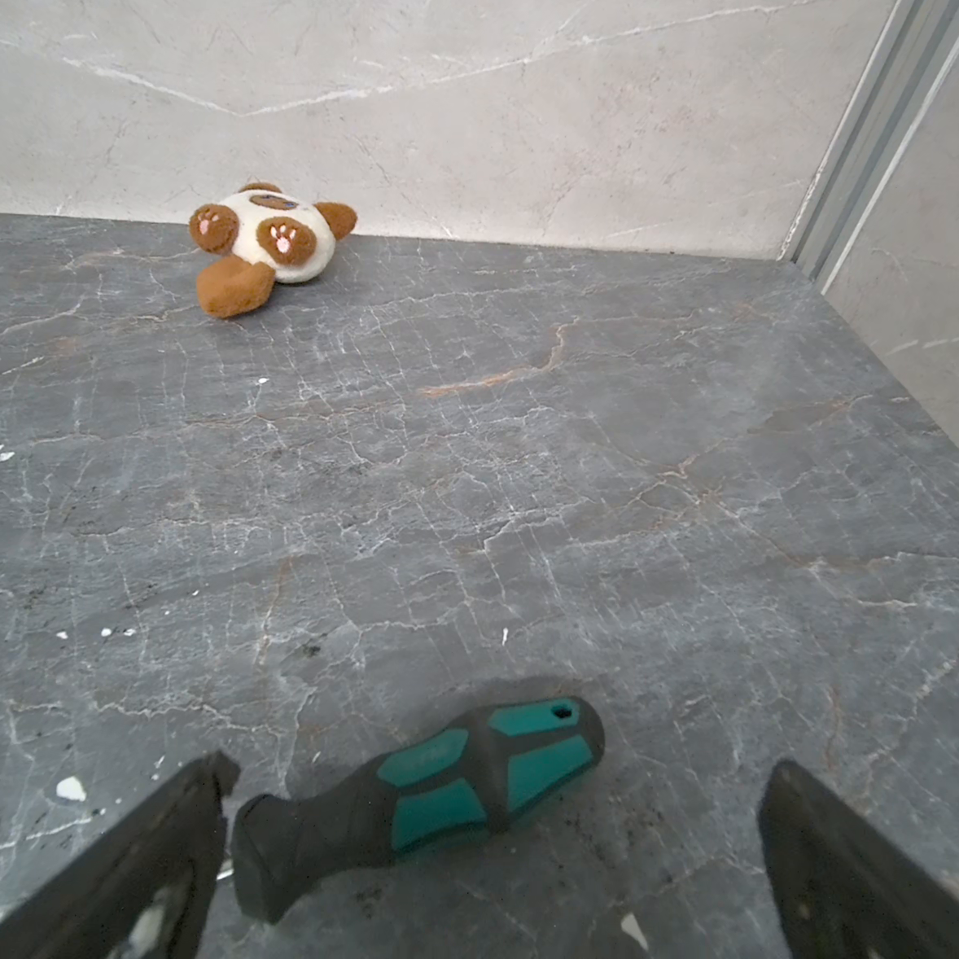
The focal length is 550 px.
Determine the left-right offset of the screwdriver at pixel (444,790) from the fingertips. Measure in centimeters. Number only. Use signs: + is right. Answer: -1.8
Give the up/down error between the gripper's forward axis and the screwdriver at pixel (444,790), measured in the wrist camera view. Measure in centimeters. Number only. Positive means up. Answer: -4.4
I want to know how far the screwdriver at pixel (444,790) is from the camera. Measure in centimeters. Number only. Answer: 14.1
